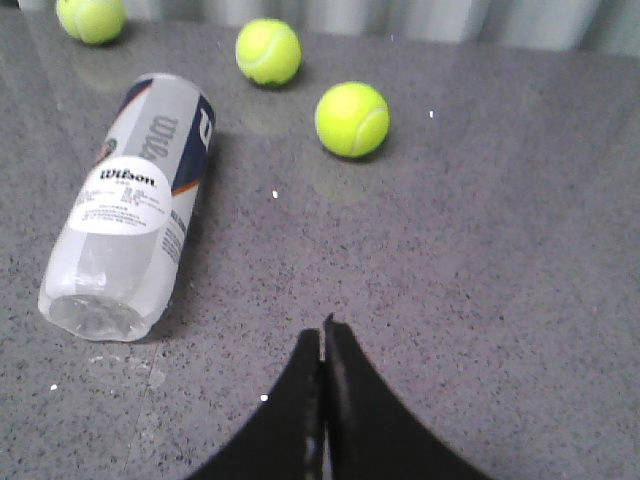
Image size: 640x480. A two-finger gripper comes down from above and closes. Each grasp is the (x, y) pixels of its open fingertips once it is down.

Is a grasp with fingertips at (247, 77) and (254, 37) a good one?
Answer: Yes

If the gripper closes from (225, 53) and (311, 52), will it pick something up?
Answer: Yes

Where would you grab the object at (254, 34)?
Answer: [[225, 48], [307, 65]]

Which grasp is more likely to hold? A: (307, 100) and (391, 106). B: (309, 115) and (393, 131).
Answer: B

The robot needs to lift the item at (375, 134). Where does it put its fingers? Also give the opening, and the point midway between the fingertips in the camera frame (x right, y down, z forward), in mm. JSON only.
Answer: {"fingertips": [[307, 123], [395, 127]], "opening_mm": 80, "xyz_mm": [31, -93, 443]}

